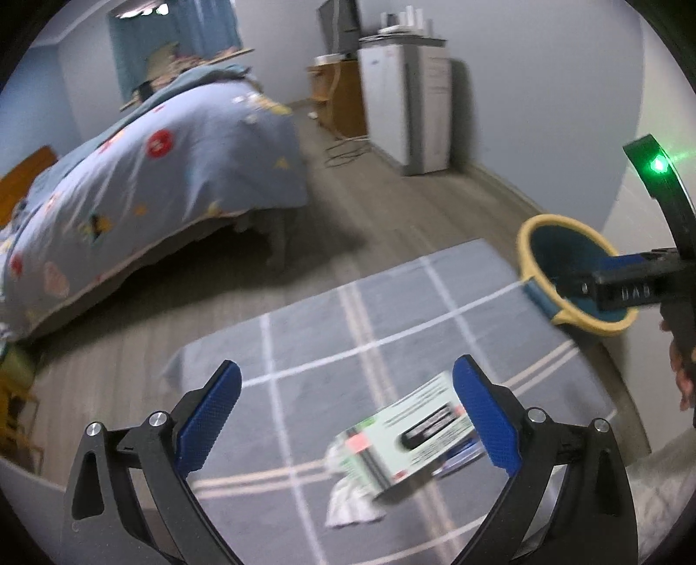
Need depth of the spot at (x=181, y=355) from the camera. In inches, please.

Estimated at 13.3 inches.

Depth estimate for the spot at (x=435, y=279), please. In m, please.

I'd estimate 0.370 meters.

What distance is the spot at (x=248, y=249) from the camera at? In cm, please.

It's roughly 84.5 centimeters from the lens.

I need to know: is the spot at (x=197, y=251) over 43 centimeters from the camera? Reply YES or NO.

YES

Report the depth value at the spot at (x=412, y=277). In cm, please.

37.7 centimeters or so.

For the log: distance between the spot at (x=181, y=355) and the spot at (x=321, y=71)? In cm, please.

That's roughly 153.5 centimeters.

